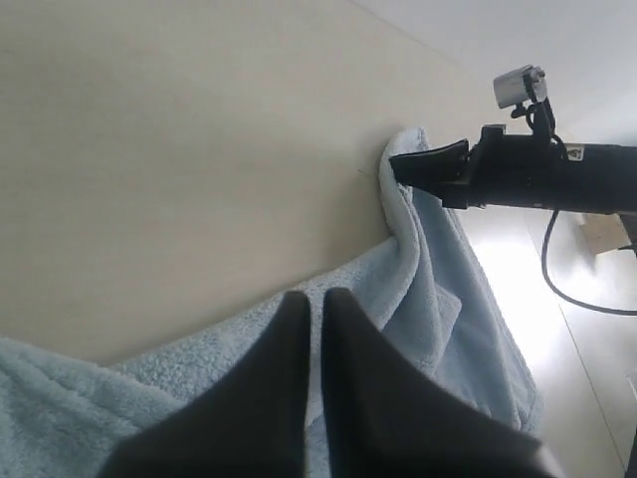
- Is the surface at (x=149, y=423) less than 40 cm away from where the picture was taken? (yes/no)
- Yes
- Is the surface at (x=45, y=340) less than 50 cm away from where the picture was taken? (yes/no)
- Yes
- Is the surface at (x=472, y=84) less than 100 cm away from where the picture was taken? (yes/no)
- Yes
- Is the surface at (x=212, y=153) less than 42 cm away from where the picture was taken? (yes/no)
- Yes
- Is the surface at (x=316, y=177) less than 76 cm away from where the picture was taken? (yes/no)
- Yes
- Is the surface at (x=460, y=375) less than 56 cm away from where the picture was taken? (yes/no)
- Yes
